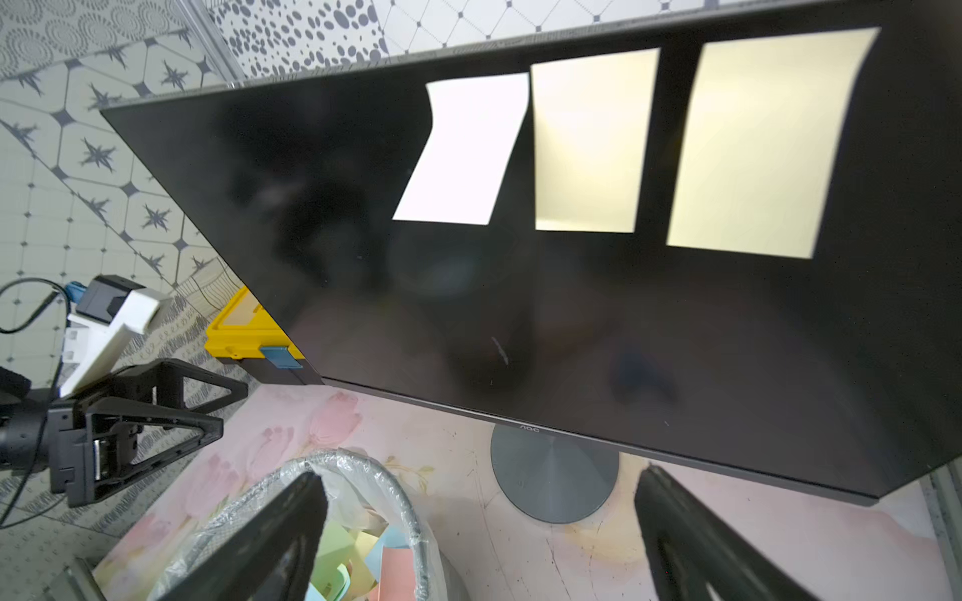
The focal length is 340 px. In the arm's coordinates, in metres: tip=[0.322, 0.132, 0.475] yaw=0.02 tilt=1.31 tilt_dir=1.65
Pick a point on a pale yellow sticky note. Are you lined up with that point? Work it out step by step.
Pale yellow sticky note: pixel (773, 86)
Going straight down, the gripper lands: below the picture
Gap right in the picture ≈ 0.125 m
Gap up in the picture ≈ 0.113 m
Picture right, in the arm's axes = (cos(yaw), sin(yaw)) = (cos(0.02), sin(0.02)) = (1.000, 0.020)
Picture up, in the arm's axes = (-sin(yaw), cos(yaw)) = (-0.020, 1.000)
Move = gap right × picture right + gap up × picture up = 0.125 × (1.000, 0.020) + 0.113 × (-0.020, 1.000) = (0.123, 0.116) m
New position = tip + move = (0.322, 0.132) + (0.123, 0.116) = (0.445, 0.248) m
Distance to move = √(0.123² + 0.116²) = 0.169 m
Lined up (within 0.02 m)? 0.169 ≥ 0.02, so no
